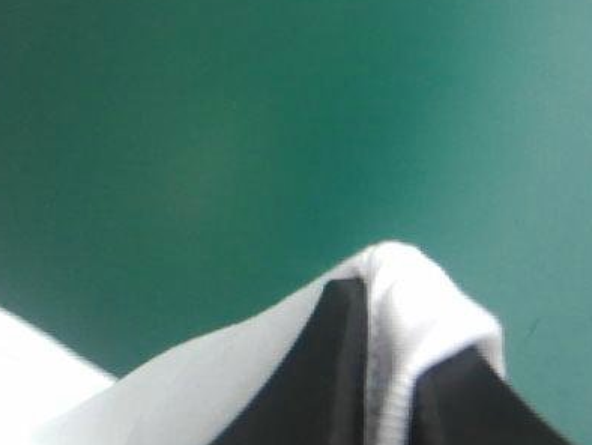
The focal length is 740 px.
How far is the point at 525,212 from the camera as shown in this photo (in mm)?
543

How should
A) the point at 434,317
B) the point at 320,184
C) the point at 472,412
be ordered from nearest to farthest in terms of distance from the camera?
1. the point at 472,412
2. the point at 434,317
3. the point at 320,184

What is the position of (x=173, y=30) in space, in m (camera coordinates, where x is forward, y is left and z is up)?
(0.711, 0.118, 0.184)

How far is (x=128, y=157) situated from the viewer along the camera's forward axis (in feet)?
2.085

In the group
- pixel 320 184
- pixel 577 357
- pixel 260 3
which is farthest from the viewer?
pixel 260 3

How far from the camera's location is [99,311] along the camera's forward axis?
1.841 feet

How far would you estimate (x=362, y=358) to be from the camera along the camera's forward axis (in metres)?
0.098

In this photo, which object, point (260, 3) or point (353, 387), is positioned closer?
point (353, 387)

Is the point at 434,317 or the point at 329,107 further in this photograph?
the point at 329,107

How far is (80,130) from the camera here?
661 mm

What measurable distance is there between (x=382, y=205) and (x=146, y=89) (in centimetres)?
25.1

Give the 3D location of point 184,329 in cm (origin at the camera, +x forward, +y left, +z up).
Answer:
(54.1, 7.7, -7.4)

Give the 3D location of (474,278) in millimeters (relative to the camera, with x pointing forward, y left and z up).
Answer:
(523, -125, -40)

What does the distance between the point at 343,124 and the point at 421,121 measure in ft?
0.215

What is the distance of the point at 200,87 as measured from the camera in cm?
66.6

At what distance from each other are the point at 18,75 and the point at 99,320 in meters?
0.283

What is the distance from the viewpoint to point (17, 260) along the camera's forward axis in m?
0.598

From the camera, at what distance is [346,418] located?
83mm

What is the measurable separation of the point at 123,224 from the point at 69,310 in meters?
0.075

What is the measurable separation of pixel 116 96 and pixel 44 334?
0.224m

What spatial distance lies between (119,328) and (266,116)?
20.8cm

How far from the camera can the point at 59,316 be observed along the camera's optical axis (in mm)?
566
